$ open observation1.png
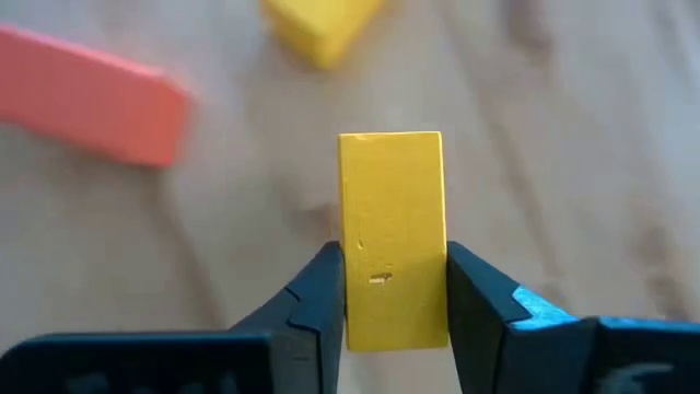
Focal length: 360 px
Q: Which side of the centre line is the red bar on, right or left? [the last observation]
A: Left
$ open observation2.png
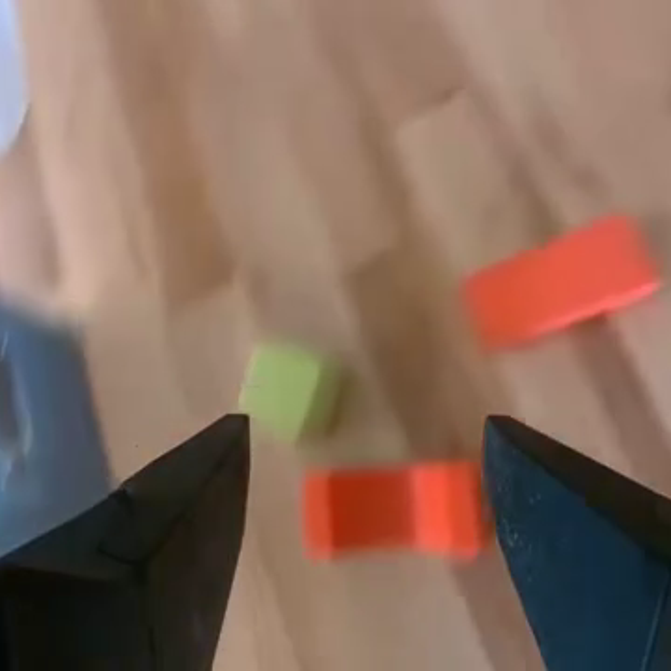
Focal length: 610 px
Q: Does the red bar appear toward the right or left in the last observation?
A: Right
